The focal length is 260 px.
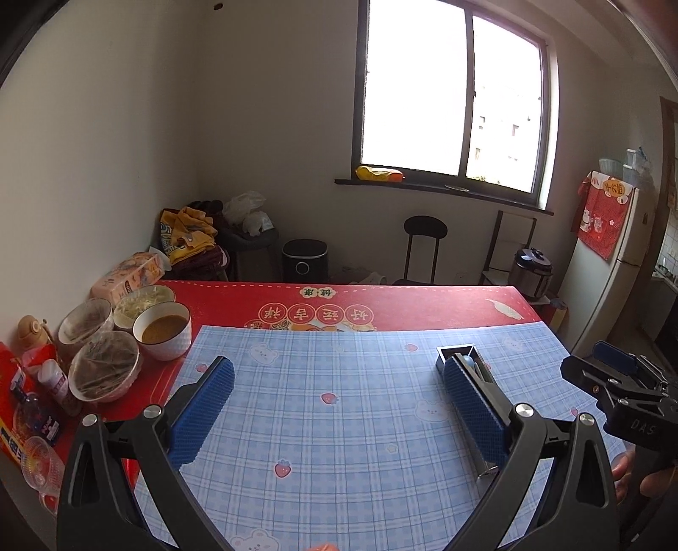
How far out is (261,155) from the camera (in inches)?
47.53

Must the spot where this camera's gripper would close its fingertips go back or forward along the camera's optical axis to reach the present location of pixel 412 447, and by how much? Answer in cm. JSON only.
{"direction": "forward", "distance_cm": 21.7}

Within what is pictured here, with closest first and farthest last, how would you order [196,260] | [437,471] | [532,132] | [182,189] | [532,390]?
[437,471], [532,390], [196,260], [182,189], [532,132]

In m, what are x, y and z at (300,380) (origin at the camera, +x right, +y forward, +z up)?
(-0.069, 0.467, -0.188)

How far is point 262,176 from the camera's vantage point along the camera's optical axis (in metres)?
1.259

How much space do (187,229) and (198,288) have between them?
0.385 m

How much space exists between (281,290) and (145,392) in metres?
0.463

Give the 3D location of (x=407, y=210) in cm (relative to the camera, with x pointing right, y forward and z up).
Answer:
(38.9, 137.4, 39.4)

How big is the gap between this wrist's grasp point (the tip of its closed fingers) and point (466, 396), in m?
0.068

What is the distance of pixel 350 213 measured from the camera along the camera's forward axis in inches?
54.06

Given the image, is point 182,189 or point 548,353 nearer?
point 548,353

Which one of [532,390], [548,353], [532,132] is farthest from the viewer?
[532,132]

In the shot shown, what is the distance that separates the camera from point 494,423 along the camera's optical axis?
6.5 cm

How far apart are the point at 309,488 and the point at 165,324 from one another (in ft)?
1.545

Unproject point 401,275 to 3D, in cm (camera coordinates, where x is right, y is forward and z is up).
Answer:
(39.0, 155.6, 4.0)

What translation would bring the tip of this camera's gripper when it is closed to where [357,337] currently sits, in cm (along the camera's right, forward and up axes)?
(4.6, 45.2, -9.1)

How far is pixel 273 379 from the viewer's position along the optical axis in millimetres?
465

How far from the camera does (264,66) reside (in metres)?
0.962

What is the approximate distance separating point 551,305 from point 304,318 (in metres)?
1.843

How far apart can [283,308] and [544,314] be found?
189.7cm

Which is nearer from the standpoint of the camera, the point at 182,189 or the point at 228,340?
the point at 228,340

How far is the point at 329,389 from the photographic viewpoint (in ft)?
1.486

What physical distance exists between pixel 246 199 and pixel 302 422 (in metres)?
1.015

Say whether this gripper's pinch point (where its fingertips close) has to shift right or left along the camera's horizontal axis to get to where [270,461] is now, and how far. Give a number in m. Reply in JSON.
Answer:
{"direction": "left", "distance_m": 0.101}

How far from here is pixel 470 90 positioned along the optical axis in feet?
3.638

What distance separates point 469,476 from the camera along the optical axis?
287 mm

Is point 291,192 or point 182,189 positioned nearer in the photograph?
point 182,189
